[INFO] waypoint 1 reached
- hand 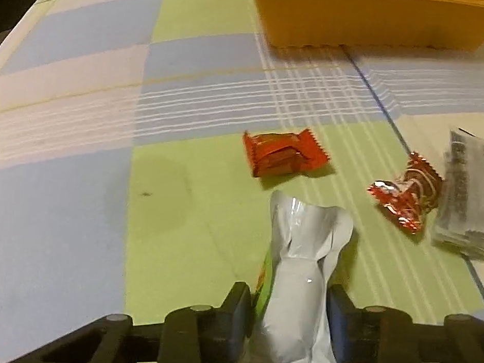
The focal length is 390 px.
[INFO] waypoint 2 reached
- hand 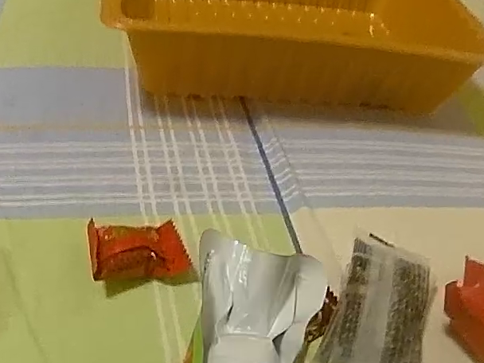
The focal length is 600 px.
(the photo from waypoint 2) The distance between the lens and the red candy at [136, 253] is 26.6cm.
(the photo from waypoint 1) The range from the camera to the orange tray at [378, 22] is 30.1cm.
